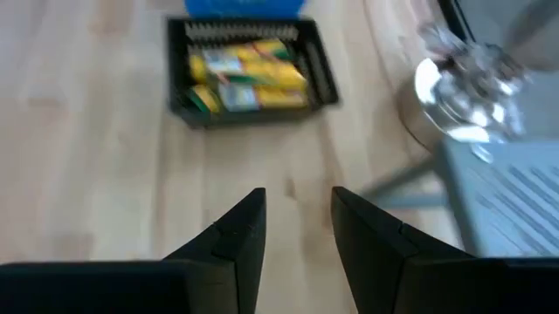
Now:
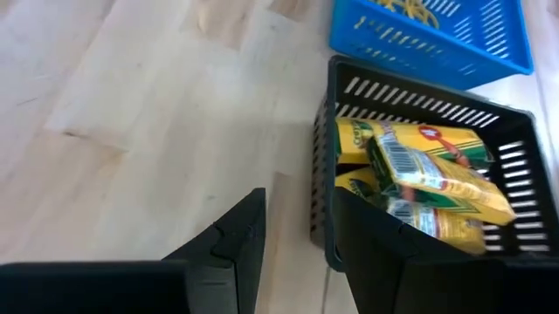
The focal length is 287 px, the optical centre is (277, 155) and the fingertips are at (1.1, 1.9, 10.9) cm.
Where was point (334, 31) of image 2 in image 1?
[188, 5]
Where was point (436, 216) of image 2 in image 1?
[255, 90]
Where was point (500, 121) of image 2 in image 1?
[295, 29]
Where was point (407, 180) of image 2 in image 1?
[220, 70]
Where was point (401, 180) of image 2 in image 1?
[217, 71]
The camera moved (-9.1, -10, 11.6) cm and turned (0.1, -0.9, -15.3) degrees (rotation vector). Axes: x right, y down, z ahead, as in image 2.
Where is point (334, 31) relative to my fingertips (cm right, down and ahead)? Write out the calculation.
In image 1: (188, 5)
Lens distortion: small
Corrected for the turn = (188, 5) rotated by (-0.1, 0.9, 15.3) degrees = (235, -11)
Parallax in x = 235 - 334 = -99 px
Pixels from centre = 235 - 277 = -42 px
Depth = (focal length * move right - pixels from centre * move ahead) / parallax = (287 * (-9.1) - (-42) * 11.6) / (-99) = (-2611.7 - (-487.2)) / (-99) = -2124.5 / (-99) = 21.5 cm
Right of the camera = (x - centre x) * depth / focal length = (334 - 277) * 21.5 / 287 = 4.3 cm
Down from the camera = (y - centre y) * depth / focal length = (31 - 155) * 21.5 / 287 = -9.3 cm
Offset = (right, down, depth) - fingertips = (4.3, -9.3, 21.5) - (1.1, 1.9, 10.9) = (3.2, -11.2, 10.6) cm
Between the fingers? no
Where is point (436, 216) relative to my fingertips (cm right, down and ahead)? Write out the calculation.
In image 1: (255, 90)
Lens distortion: small
Corrected for the turn = (255, 90) rotated by (-0.1, 0.9, 15.3) degrees = (277, 88)
Parallax in x = 277 - 436 = -159 px
Pixels from centre = 277 - 277 = 0 px
Depth = (focal length * move right - pixels from centre * move ahead) / parallax = (287 * (-9.1) - 0 * 11.6) / (-159) = (-2611.7 - 0) / (-159) = -2611.7 / (-159) = 16.4 cm
Right of the camera = (x - centre x) * depth / focal length = (436 - 277) * 16.4 / 287 = 9.1 cm
Down from the camera = (y - centre y) * depth / focal length = (216 - 155) * 16.4 / 287 = 3.5 cm
Offset = (right, down, depth) - fingertips = (9.1, 3.5, 16.4) - (1.1, 1.9, 10.9) = (8.0, 1.6, 5.5) cm
Between the fingers? no
